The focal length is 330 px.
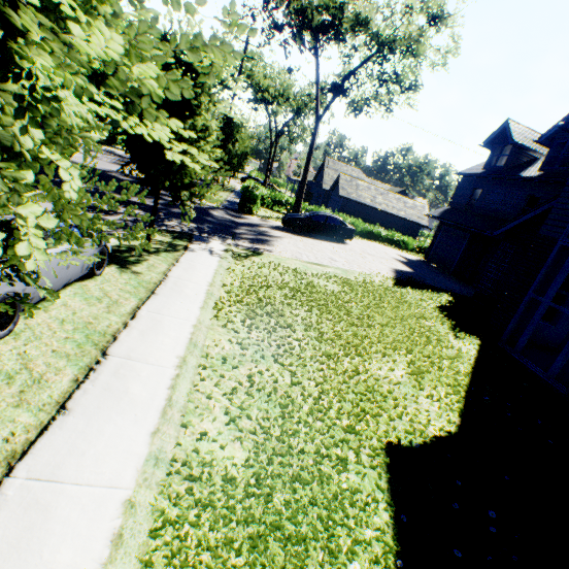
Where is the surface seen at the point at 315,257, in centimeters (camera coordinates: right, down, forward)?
(160, -135, 1641)

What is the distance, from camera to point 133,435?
424 centimetres

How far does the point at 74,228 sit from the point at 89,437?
14.5 ft

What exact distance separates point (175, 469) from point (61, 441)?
132 cm

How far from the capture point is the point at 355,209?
120 feet

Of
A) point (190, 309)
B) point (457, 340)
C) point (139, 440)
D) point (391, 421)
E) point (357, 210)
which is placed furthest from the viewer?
point (357, 210)

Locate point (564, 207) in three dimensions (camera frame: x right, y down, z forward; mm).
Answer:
(8161, -2235, 9229)

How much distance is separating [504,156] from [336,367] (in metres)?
21.6

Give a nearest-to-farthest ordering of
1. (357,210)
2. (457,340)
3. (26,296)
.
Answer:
(26,296), (457,340), (357,210)

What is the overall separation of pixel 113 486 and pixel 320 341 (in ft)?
18.2

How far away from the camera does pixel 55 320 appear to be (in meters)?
5.94

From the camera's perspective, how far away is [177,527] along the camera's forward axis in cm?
343

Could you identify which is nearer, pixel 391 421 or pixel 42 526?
pixel 42 526

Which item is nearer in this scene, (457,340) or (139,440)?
(139,440)

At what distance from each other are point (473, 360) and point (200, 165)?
967cm

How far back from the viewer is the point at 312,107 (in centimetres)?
4191

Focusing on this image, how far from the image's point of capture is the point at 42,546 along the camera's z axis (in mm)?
2948

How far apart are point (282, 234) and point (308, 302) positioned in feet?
34.2

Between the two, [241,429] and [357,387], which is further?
[357,387]

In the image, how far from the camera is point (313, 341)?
8383mm

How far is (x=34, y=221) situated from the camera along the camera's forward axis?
1.69m

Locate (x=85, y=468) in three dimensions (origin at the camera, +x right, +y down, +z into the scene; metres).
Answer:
(-2.16, 2.01, 3.69)

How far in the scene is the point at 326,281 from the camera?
12.8 meters
